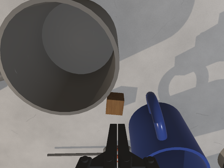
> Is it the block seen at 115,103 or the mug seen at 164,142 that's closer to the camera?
mug
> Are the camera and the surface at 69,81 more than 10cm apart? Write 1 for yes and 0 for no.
1
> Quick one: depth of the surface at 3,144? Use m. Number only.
0.276
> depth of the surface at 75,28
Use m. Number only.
0.205
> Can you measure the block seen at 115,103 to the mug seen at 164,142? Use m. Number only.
0.072
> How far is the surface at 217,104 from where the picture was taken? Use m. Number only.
0.247
